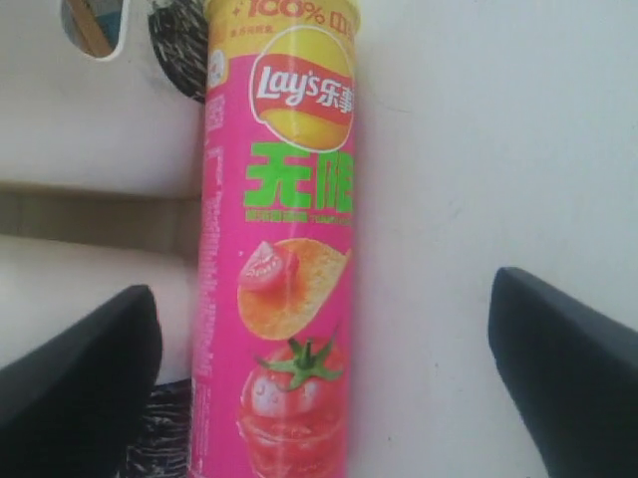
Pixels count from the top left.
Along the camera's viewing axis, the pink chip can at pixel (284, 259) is 17.9 cm out.
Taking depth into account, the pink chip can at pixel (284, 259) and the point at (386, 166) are 7.1 cm apart.
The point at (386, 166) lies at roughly 22.0 cm from the camera.
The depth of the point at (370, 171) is 22.4 cm.
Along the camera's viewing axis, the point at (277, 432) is 17.0 cm out.
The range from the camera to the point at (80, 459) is 7.9 cm.
